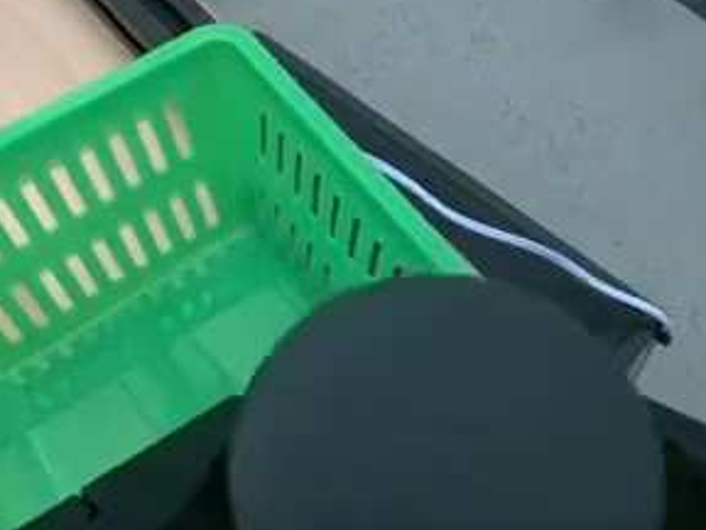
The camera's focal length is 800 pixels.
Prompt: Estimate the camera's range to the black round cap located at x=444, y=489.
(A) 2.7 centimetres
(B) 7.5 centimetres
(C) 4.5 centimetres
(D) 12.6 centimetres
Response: (B)

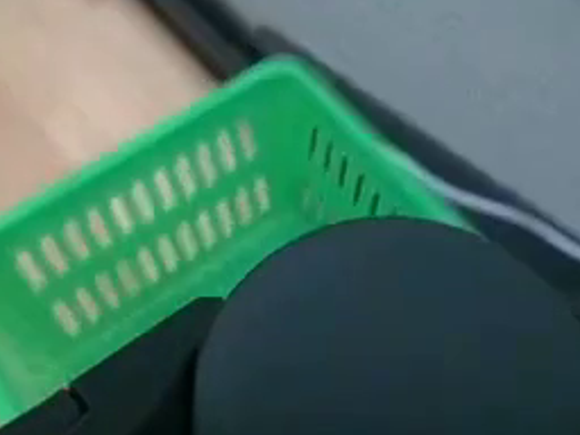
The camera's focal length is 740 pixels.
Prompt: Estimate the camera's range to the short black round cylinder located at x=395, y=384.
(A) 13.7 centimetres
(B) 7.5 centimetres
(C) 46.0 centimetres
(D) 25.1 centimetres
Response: (B)

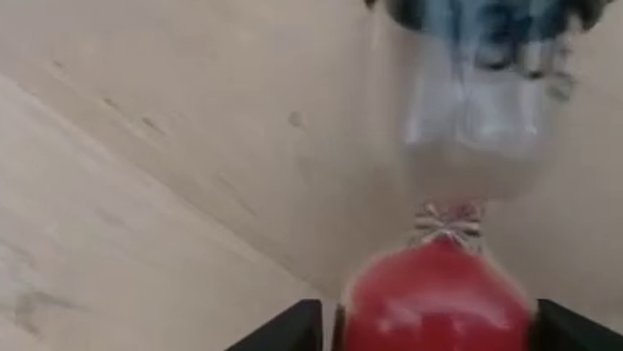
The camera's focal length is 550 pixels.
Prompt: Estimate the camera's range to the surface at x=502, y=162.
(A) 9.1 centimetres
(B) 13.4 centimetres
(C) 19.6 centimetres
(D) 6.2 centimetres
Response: (A)

